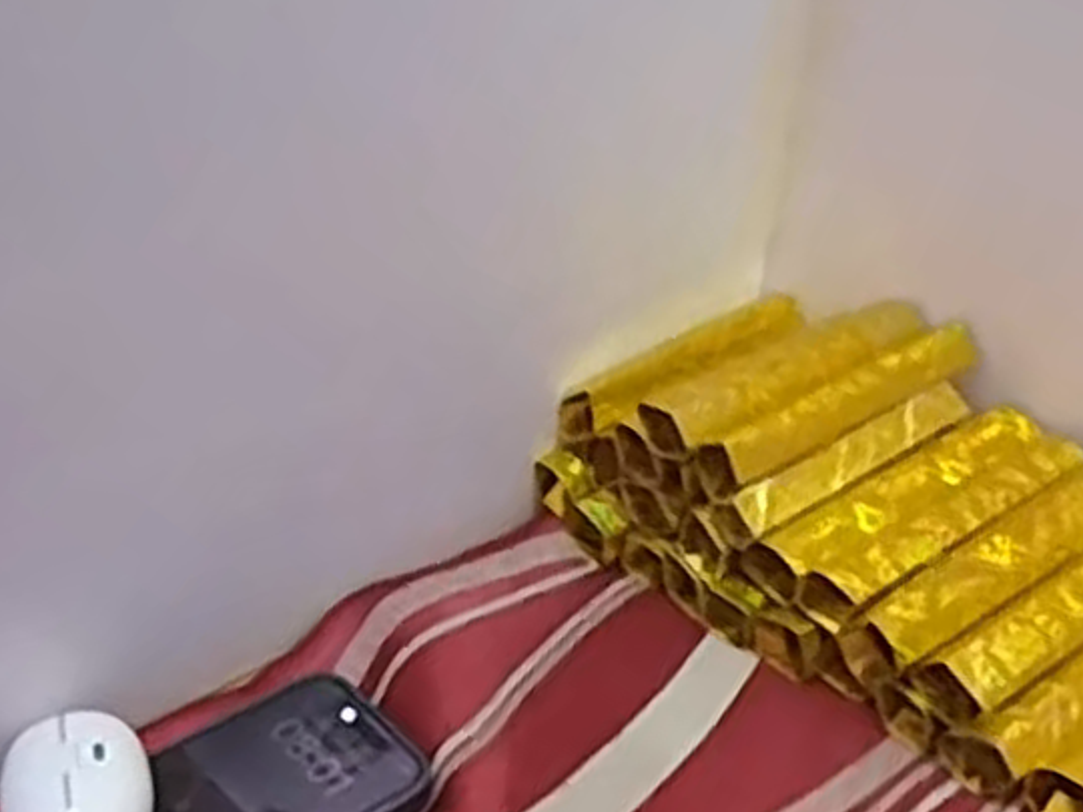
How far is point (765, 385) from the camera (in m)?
0.53
